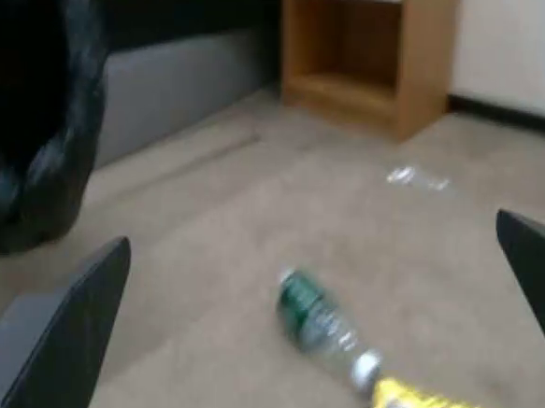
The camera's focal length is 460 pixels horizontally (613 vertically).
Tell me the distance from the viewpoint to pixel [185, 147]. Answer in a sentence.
The depth of pixel [185, 147] is 1.151 meters.
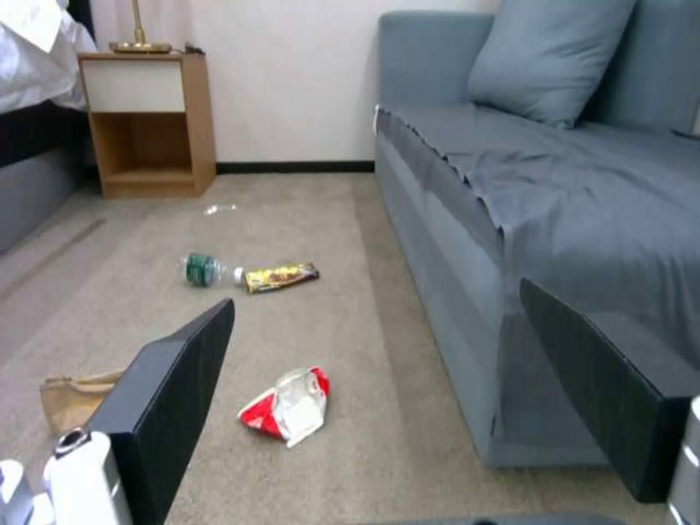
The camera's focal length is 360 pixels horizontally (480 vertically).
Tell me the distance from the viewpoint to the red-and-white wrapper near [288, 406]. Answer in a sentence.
The depth of the red-and-white wrapper near [288, 406] is 0.610 meters.
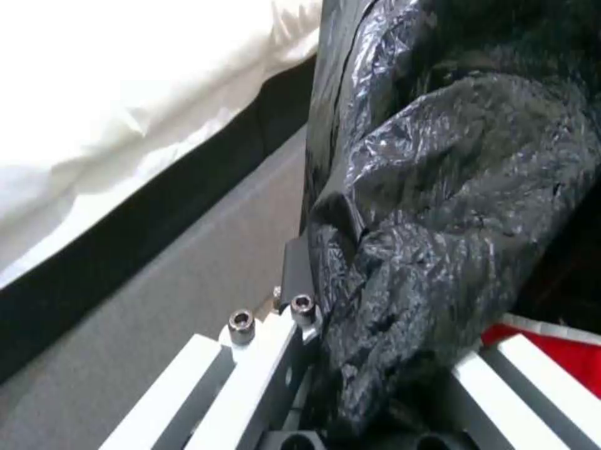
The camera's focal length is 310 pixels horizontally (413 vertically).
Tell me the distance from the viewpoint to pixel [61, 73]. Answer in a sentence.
The depth of pixel [61, 73] is 0.253 meters.
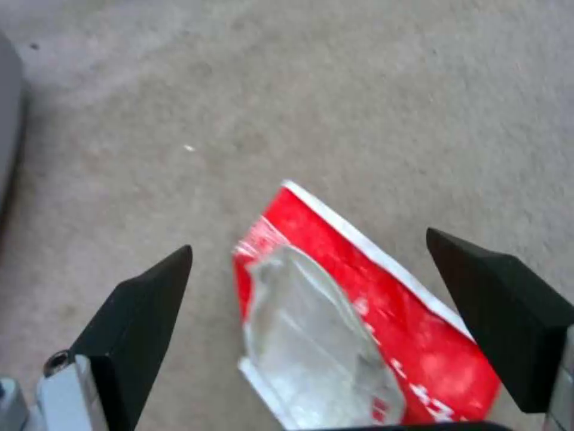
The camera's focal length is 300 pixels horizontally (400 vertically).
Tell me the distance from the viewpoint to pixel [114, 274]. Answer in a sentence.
The depth of pixel [114, 274] is 0.226 meters.
